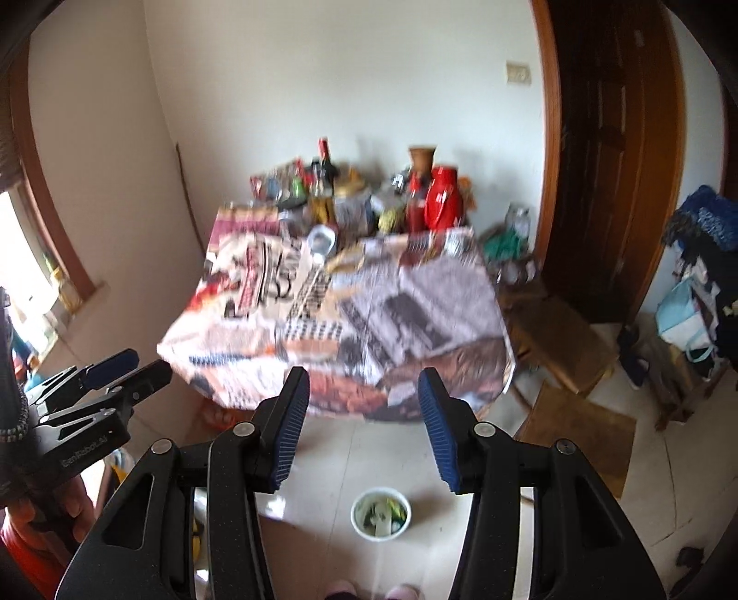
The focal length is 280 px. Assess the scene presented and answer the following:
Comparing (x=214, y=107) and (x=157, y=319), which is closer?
(x=214, y=107)

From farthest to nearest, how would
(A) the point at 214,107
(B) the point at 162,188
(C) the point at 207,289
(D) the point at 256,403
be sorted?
1. (B) the point at 162,188
2. (A) the point at 214,107
3. (C) the point at 207,289
4. (D) the point at 256,403

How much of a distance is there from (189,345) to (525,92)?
4.158ft

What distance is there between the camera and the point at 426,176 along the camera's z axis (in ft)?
2.342

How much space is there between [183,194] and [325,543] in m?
1.558

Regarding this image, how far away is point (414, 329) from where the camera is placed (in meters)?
0.495

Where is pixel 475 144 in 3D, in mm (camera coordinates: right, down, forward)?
(401, -566, 820)

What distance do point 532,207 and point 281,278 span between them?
961 mm

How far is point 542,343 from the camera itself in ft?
2.355

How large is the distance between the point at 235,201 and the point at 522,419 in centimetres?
152.3

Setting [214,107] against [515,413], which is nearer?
[214,107]

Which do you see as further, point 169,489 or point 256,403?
point 256,403

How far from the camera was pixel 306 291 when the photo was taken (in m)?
0.643

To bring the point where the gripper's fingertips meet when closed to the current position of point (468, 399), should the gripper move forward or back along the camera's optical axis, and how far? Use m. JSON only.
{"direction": "forward", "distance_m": 0.336}

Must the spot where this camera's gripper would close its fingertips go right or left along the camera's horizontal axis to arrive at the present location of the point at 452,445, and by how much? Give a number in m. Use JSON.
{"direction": "right", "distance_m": 0.026}

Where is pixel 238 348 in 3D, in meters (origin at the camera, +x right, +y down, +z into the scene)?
(-0.247, 0.086, 0.531)

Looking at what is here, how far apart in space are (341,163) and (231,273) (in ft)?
1.818

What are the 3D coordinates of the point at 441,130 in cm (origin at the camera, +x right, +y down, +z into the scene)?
(27.4, -60.2, 81.2)

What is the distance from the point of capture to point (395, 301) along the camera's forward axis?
1.851 ft

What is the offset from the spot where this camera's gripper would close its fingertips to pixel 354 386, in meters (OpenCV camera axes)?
(-0.014, 0.104, 0.353)

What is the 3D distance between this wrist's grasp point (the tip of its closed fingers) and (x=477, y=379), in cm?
35.5

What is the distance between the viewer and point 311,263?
733 mm

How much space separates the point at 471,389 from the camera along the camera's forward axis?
443 mm

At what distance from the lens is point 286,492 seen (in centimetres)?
91.2

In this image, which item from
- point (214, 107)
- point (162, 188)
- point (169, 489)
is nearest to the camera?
point (169, 489)

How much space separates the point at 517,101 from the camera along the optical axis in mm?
677

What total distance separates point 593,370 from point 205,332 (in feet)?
3.411
